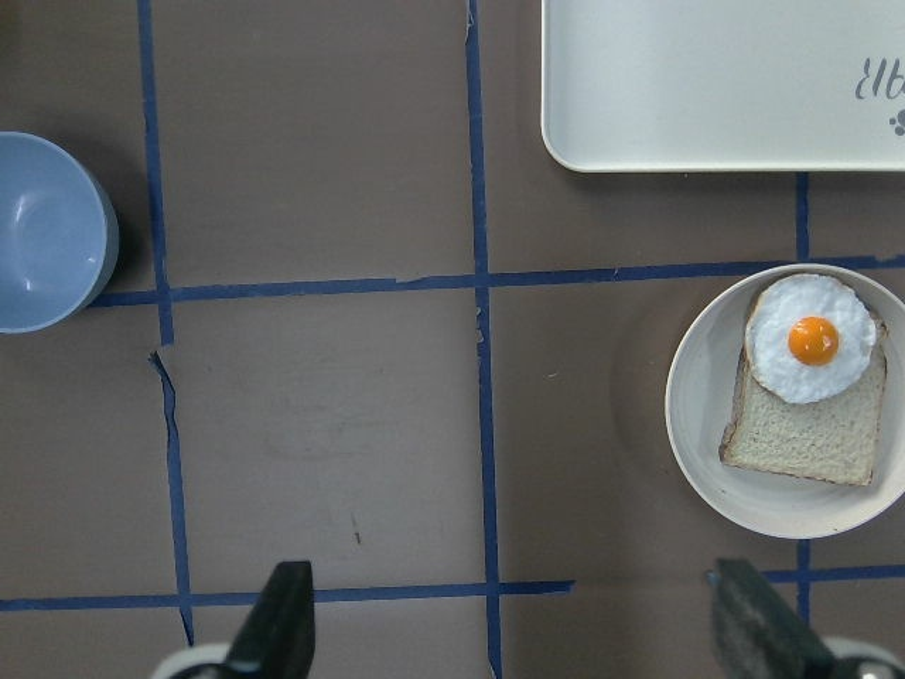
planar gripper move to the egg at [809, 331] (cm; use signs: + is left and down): [-23.5, -3.3]
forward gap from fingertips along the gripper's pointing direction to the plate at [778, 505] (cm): 32.1
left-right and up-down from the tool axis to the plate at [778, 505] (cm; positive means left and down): [-22.9, 10.0]
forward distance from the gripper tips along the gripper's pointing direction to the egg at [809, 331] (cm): 30.2
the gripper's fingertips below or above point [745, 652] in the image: above
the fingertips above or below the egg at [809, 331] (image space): below
